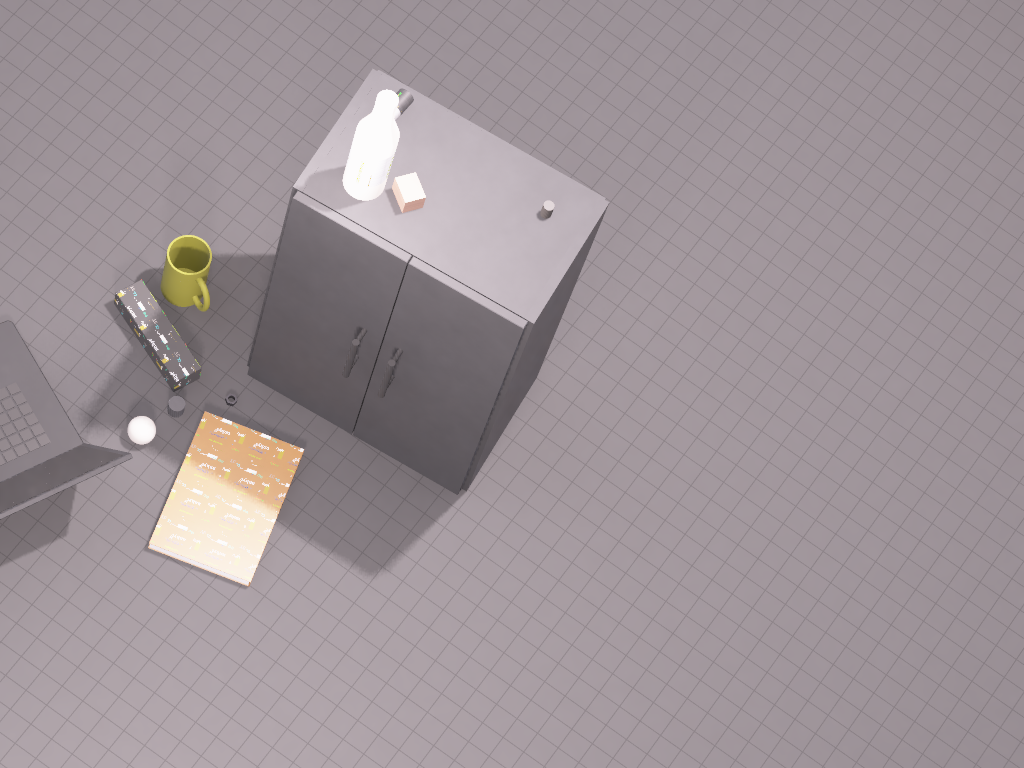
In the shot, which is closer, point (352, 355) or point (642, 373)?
point (352, 355)

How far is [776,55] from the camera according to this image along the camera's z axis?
6.168m

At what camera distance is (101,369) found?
570.8cm

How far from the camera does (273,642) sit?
219.03 inches

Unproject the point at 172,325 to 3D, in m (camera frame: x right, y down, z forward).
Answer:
(-0.516, -0.089, 5.718)

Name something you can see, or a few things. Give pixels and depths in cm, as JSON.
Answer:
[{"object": "bottle", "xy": [373, 149], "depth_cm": 513.3}, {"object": "mug", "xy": [187, 272], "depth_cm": 580.0}]

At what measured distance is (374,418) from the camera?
565.1 cm

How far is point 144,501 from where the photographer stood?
562.6 cm

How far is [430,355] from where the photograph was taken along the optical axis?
540.8 centimetres

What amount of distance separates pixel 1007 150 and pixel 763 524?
32.47 inches

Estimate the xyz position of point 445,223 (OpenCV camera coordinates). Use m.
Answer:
(-0.093, -0.225, 5.265)

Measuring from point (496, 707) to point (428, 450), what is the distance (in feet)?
1.309

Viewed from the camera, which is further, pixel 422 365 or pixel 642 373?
pixel 642 373

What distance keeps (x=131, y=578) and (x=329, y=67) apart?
0.947 m

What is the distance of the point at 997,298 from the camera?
237.78 inches

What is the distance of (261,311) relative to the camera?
18.338 feet

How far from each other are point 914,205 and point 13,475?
5.043 ft
